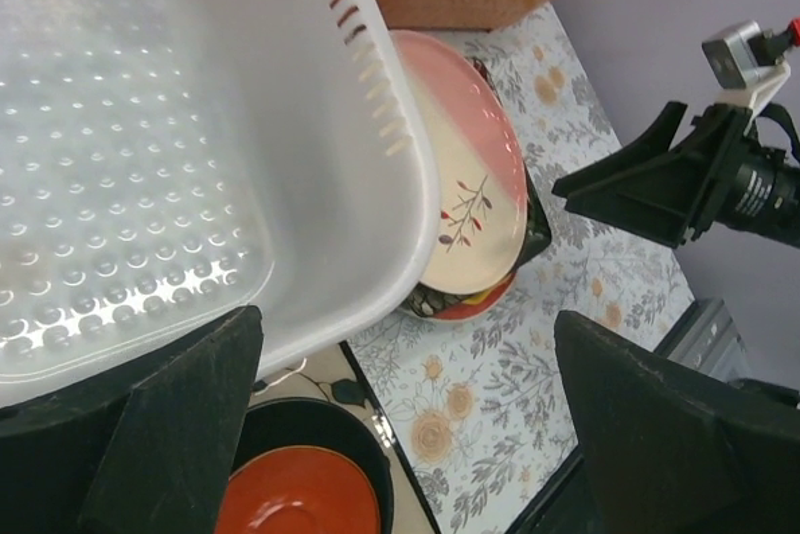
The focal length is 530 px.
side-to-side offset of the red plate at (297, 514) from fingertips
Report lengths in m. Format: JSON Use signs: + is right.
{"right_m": -0.067}
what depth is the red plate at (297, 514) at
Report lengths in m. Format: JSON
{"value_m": 0.314}
